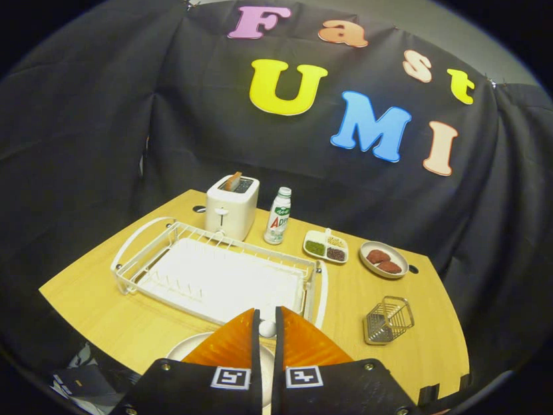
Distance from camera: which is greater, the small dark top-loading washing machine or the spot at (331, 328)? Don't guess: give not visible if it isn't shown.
not visible
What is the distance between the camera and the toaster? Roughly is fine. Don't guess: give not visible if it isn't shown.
~22 in.
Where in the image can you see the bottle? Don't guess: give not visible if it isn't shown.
(278, 215)
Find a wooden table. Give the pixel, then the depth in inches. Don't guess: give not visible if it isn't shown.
(119, 310), 12 in
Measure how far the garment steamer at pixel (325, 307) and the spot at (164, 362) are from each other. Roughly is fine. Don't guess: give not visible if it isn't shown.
not visible
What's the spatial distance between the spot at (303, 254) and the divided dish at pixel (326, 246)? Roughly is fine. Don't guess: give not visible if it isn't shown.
~4 in.
